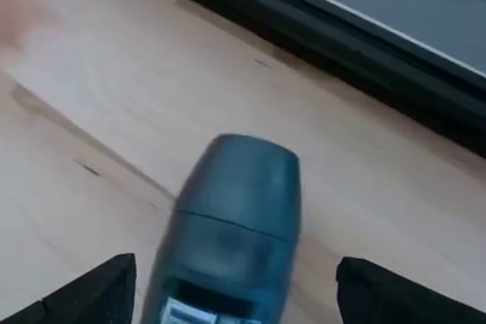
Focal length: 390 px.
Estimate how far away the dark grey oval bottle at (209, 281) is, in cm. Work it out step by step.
Real span ≈ 4.3 cm
Opposite edges: (153, 266), (284, 301)
Span in the image = √((284 - 153)² + (301 - 266)²) = 136 px
Distance = focal length × real span / span in the image = 390 × 4.3 / 136 = 12.3 cm
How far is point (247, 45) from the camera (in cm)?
19.8
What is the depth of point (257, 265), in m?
0.116
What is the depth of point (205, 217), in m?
0.122
